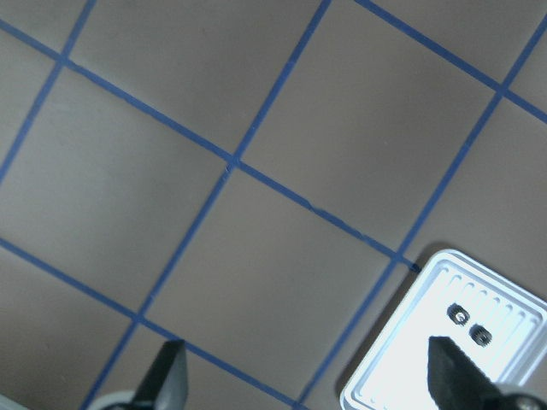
tip-to-tray at pixel <410, 360> offset	Right: 16.2cm, then down: 18.1cm, then forward: 33.6cm
